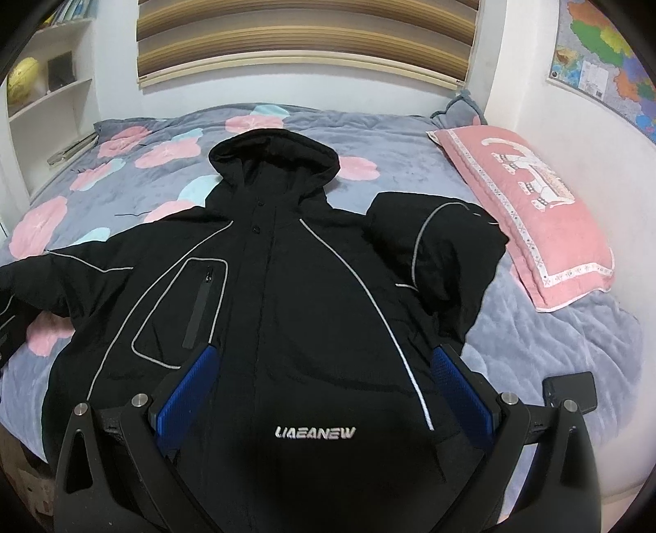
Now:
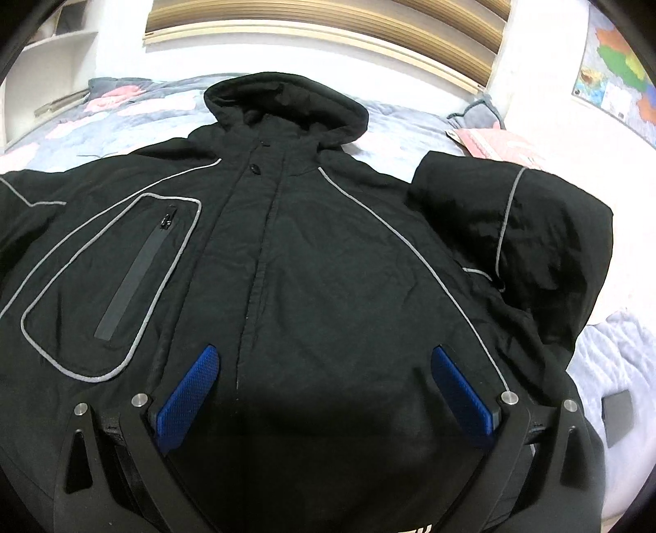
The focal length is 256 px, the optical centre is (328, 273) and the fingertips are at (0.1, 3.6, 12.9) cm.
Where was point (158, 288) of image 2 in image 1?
[213, 318]
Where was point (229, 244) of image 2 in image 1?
[247, 286]
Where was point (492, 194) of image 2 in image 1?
[409, 234]
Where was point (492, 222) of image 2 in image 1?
[408, 255]
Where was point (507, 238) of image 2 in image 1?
[416, 266]
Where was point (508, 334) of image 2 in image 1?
[416, 329]
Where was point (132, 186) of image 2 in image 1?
[176, 248]
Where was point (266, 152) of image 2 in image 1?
[262, 211]
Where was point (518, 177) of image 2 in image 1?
[428, 219]
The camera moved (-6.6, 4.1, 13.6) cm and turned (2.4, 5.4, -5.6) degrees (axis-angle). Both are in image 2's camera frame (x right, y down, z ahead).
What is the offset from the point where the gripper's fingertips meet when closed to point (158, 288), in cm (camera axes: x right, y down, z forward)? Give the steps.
Match in image 1: (213, 318)
Lens distortion: too large to triangulate
Depth: about 13.1 cm
Right of the camera: about -10.4 cm
Down from the camera: about 0.9 cm
From the fingertips = (right, down, depth) - fingertips = (-10.4, 0.9, 13.1) - (0.1, 3.6, 12.9) = (-10.5, -2.7, 0.2) cm
Would closing now pinch that exact spot? no
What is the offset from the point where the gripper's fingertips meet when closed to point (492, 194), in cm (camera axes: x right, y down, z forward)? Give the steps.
Match in image 1: (409, 234)
Lens distortion: too large to triangulate
Depth: about 17.9 cm
Right of the camera: about 14.1 cm
Down from the camera: about -6.8 cm
From the fingertips = (right, down, depth) - fingertips = (14.1, -6.8, 17.9) - (0.1, 3.6, 12.9) = (14.0, -10.4, 5.0) cm
Would closing now pinch that exact spot? no
